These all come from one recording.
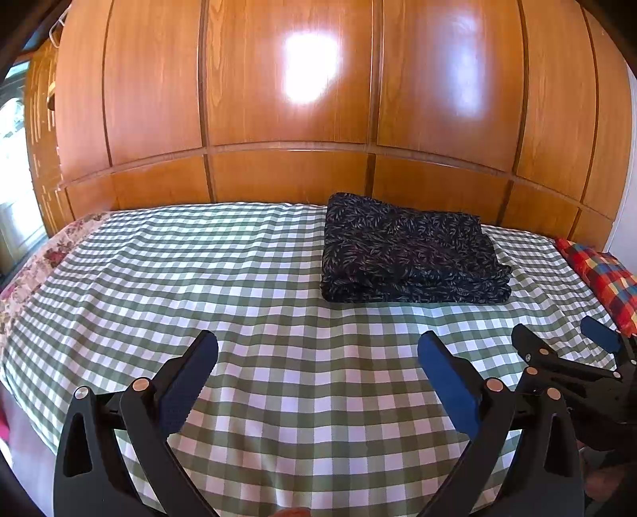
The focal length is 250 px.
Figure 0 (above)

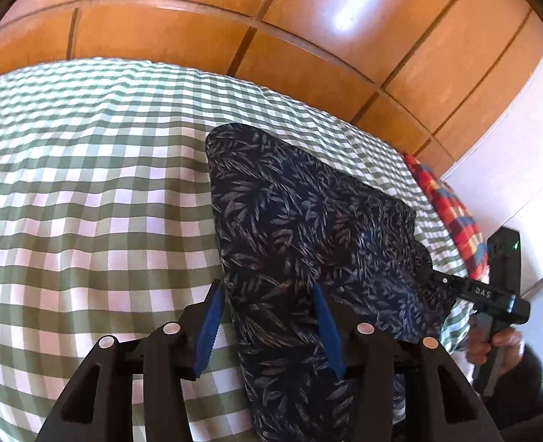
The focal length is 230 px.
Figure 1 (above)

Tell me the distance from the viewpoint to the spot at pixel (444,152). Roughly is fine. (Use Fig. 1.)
82 cm.

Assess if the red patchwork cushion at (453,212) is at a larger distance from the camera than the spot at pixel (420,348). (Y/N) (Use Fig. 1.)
Y.

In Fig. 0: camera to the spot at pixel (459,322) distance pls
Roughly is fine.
26 cm.

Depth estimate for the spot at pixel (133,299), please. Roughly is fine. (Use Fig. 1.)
11 cm.

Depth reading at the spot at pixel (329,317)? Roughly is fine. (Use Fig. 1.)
9 cm.

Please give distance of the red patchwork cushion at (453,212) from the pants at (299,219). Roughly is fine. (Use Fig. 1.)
60 cm.

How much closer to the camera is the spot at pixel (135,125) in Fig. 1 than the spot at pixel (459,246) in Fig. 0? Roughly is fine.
15 cm.

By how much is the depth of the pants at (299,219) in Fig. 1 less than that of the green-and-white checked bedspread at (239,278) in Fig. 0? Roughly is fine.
16 cm.

